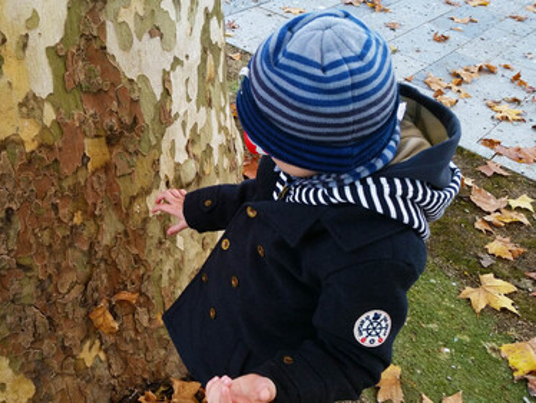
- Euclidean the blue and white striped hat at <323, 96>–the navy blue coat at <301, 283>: 25 cm.
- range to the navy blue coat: 111 cm.
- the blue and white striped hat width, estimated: 18 cm.
